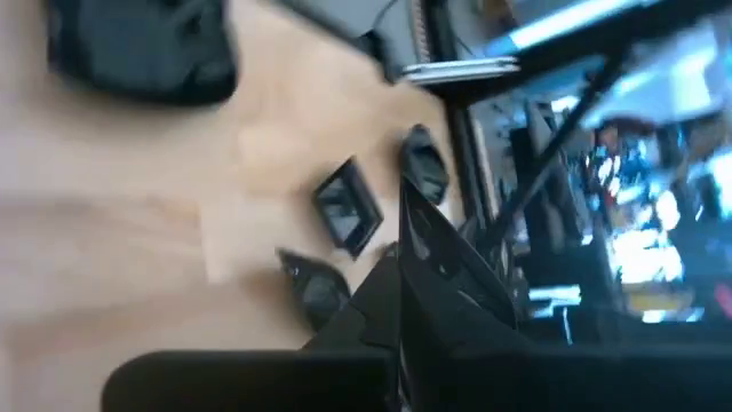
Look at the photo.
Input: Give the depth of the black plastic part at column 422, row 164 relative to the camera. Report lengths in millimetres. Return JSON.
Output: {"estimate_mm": 399}
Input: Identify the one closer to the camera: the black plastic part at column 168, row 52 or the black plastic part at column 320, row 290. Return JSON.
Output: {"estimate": "black plastic part at column 168, row 52"}
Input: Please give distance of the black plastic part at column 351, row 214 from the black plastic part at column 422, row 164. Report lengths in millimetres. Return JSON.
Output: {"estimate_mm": 141}
